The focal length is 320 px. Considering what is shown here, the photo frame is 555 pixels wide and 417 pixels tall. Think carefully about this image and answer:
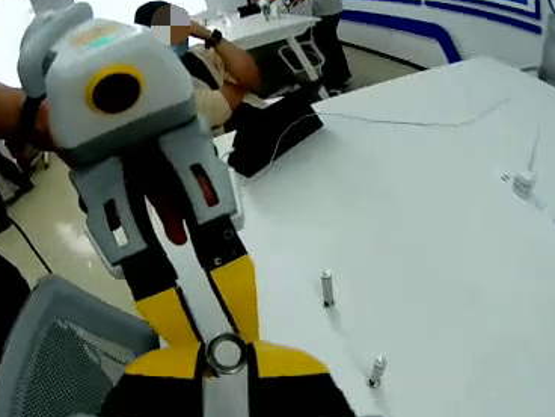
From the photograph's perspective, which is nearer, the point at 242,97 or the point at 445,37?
the point at 242,97

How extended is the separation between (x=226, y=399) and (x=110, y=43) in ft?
1.090

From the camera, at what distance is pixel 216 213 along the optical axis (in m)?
0.150

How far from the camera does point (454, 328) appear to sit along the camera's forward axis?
0.990ft

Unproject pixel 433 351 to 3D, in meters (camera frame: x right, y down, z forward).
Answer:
(0.174, 0.153, 0.290)

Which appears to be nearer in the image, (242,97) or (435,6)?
(242,97)

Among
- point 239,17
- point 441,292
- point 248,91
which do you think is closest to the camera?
point 441,292

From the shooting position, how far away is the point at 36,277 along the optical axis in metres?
1.621

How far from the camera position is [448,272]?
1.170 feet

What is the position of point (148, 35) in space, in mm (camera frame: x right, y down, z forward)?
(-53, -74, 112)

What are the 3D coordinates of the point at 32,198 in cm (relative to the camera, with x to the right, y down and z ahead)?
(-245.9, -7.5, 251.6)

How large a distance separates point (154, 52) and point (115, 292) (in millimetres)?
1633

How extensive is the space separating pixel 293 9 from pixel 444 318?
2589mm

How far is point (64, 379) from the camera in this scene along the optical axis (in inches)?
9.37

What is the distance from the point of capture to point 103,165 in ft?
0.496

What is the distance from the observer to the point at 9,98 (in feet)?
0.642

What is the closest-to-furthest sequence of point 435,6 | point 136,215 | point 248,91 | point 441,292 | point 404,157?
point 136,215 < point 441,292 < point 404,157 < point 248,91 < point 435,6

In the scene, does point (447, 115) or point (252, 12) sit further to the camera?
point (252, 12)

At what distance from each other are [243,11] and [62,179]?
2.607 m

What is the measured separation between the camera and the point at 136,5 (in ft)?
10.877

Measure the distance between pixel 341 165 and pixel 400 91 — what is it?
0.364m

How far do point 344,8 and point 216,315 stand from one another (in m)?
4.032

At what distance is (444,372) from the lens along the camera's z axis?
0.268 meters
